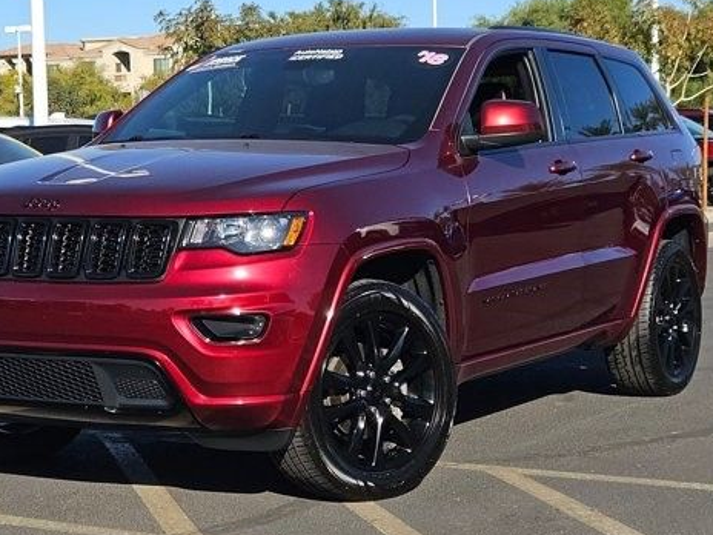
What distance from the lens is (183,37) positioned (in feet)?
79.4

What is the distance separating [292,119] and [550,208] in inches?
48.4

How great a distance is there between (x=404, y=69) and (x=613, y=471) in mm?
1938

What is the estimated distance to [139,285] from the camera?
4.80 metres

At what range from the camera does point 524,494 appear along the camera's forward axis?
5.54 metres

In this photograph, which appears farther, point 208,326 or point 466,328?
point 466,328

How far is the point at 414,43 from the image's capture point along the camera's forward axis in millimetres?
6341

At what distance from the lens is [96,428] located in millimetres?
4979

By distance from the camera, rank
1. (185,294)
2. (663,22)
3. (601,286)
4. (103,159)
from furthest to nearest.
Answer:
(663,22) > (601,286) > (103,159) > (185,294)

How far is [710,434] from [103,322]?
10.7ft

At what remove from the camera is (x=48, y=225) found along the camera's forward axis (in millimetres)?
4963

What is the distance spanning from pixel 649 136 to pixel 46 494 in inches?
147

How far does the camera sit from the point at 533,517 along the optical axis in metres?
5.18

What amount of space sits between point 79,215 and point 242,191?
58 centimetres

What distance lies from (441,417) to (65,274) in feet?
5.15

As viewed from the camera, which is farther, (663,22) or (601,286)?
(663,22)

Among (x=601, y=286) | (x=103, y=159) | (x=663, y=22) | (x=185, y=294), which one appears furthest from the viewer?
(x=663, y=22)

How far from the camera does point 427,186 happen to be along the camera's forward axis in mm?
5527

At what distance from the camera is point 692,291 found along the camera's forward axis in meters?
7.84

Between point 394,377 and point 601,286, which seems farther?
point 601,286

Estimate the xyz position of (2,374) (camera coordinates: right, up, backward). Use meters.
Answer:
(-1.28, -0.39, -5.04)

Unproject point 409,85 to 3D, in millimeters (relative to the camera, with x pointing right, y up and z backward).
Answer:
(229, 785, -6058)

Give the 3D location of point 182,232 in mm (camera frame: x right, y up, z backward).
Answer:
(-598, 119, -4803)
